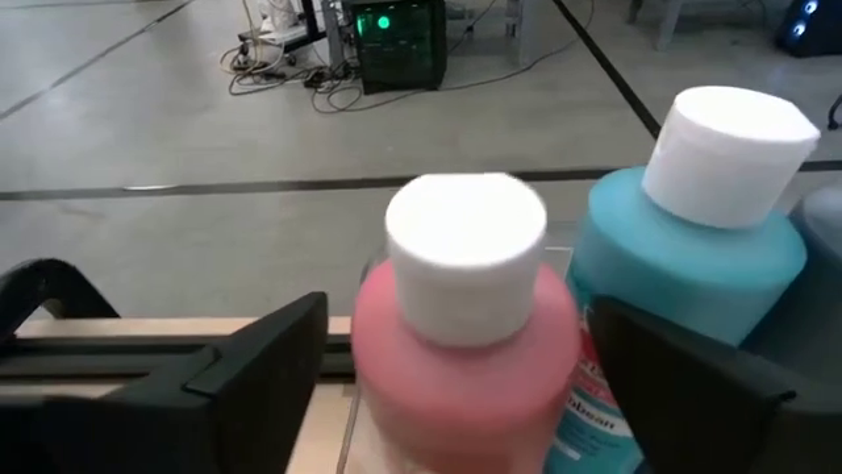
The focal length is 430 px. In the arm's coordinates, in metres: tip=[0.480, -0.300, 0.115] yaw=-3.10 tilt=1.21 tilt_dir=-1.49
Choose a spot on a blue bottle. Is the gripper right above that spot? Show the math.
Blue bottle: at (684, 250)
Going straight down, the gripper lands at: (462, 311)
Error right in the picture ≈ 0.045 m
Error up in the picture ≈ -0.009 m (measured in the arm's xy plane; from this camera angle, the point appears above the landing spot)
Picture right, in the arm's axes = (cos(yaw), sin(yaw)) = (cos(-3.10), sin(-3.10)) = (-0.999, -0.042)
Picture up, in the arm's axes = (-sin(yaw), cos(yaw)) = (0.042, -0.999)
Move = error right × picture right + error up × picture up = 0.045 × (-0.999, -0.042) + (-0.009) × (0.042, -0.999) = (-0.045, 0.007) m
Goal = tip + move = (0.480, -0.300) + (-0.045, 0.007) = (0.435, -0.293) m
Distance to move = √((-0.045)² + 0.007²) = 0.046 m
Lined up (within 0.02 m)? 0.046 ≥ 0.02, so no
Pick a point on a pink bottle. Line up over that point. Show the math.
Pink bottle: at (463, 345)
Going straight down, the gripper lands at: (462, 311)
Error right in the picture ≈ -0.001 m
Error up in the picture ≈ -0.023 m
Picture right, in the arm's axes = (cos(yaw), sin(yaw)) = (cos(-3.10), sin(-3.10)) = (-0.999, -0.042)
Picture up, in the arm's axes = (-sin(yaw), cos(yaw)) = (0.042, -0.999)
Move = error right × picture right + error up × picture up = -0.001 × (-0.999, -0.042) + (-0.023) × (0.042, -0.999) = (0.000, 0.023) m
Goal = tip + move = (0.480, -0.300) + (0.000, 0.023) = (0.480, -0.277) m
Distance to move = √(0.000² + 0.023²) = 0.023 m
Lined up already (within 0.02 m)? 0.023 ≥ 0.02, so no
